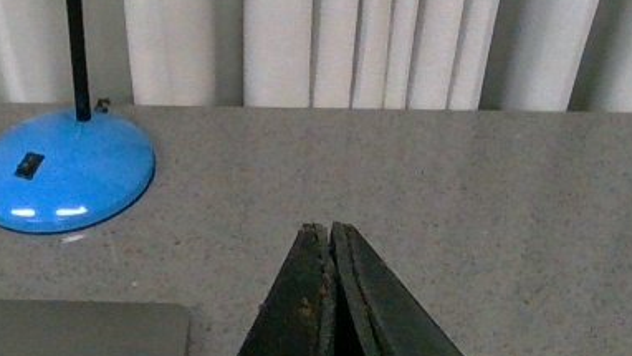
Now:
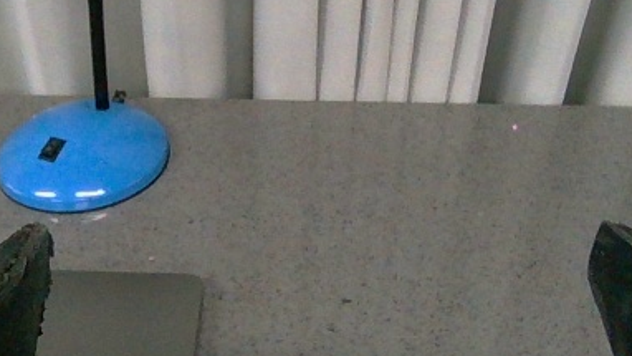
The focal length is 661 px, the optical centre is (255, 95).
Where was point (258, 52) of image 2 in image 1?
[249, 57]
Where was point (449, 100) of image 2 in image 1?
[449, 106]
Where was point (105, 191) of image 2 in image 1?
[86, 209]
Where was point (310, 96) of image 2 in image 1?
[303, 104]
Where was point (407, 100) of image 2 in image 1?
[406, 107]
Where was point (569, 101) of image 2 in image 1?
[575, 108]
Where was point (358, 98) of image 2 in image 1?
[354, 105]
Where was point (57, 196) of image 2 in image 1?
[35, 215]
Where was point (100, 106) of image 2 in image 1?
[81, 117]
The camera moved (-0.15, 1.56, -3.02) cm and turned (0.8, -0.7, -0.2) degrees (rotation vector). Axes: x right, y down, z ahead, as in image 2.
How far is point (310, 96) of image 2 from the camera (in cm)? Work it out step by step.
Match in image 1: (303, 104)
Lens distortion: small
With the camera's turn undone = (303, 104) rotated by (-0.8, 0.7, 0.2) degrees = (311, 113)
Parallax in y = 113 - 96 = 17 px
Pixels from centre = 113 - 95 = 18 px
Depth = (focal length * move down - pixels from centre * move ahead) / parallax = (661 * 1.56 - 18 * (-3.02)) / 17 = (1031.16 - (-54.36)) / 17 = 1085.52 / 17 = 63.9 cm
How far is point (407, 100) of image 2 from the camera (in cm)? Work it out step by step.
Match in image 1: (406, 107)
Lens distortion: small
With the camera's turn undone = (406, 107) rotated by (-0.8, 0.7, 0.2) degrees = (415, 117)
Parallax in y = 117 - 100 = 17 px
Pixels from centre = 117 - 95 = 22 px
Depth = (focal length * move down - pixels from centre * move ahead) / parallax = (661 * 1.56 - 22 * (-3.02)) / 17 = (1031.16 - (-66.44)) / 17 = 1097.6 / 17 = 64.6 cm
